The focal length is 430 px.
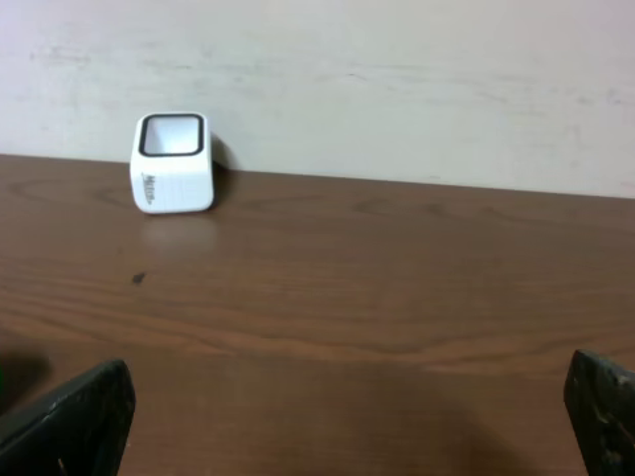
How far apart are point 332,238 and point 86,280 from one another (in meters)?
0.24

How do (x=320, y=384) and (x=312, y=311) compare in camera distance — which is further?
(x=312, y=311)

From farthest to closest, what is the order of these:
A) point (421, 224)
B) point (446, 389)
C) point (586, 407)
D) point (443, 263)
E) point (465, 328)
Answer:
1. point (421, 224)
2. point (443, 263)
3. point (465, 328)
4. point (446, 389)
5. point (586, 407)

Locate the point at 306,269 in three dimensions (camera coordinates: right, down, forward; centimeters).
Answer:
(-1.0, 3.0, 42.1)

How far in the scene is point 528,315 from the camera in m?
0.37

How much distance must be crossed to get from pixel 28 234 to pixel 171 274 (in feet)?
0.60

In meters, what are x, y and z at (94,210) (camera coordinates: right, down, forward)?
(-0.260, -0.032, 0.516)

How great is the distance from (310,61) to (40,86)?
37.7 centimetres

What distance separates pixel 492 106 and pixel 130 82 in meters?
0.48

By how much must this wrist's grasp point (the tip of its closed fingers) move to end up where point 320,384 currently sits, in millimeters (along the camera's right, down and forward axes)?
(-2, 68, 207)

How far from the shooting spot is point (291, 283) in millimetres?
402

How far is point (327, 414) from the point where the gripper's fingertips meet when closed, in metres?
0.20

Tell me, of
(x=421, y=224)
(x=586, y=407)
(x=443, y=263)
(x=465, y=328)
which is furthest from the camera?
(x=421, y=224)

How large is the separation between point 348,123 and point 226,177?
0.18 m

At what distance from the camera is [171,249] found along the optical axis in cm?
44.8

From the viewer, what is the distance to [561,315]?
0.37 m

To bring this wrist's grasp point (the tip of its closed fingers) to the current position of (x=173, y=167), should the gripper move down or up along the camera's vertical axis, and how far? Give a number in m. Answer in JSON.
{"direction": "up", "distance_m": 0.113}

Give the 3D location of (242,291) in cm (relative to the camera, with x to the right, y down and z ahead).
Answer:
(-6.6, 4.8, 38.9)

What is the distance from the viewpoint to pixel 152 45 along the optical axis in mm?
558

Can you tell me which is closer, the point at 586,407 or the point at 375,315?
the point at 586,407

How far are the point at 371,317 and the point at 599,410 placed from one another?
0.29 m

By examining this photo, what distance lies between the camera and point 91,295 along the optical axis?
0.38m

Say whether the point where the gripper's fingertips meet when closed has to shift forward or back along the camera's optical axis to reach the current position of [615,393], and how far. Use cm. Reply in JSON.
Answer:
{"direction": "back", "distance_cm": 2.2}

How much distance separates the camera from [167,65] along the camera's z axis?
569mm

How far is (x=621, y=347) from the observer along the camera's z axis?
333 millimetres

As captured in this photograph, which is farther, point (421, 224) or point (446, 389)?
point (421, 224)

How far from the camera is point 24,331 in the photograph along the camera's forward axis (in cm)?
34.4
